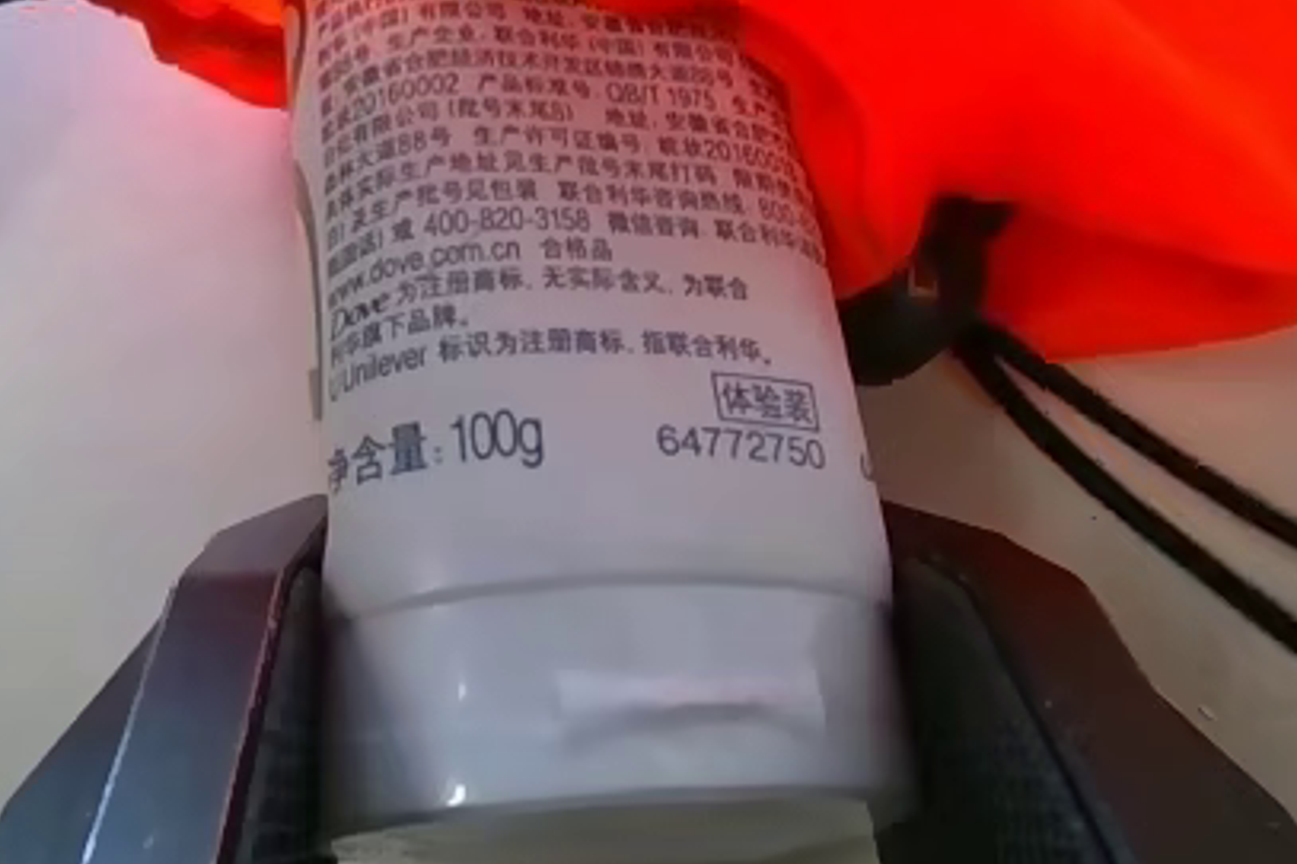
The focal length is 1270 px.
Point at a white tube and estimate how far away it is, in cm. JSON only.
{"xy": [607, 553], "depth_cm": 7.2}
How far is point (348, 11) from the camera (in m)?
0.096
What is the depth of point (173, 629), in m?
0.075
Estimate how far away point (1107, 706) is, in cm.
6.7
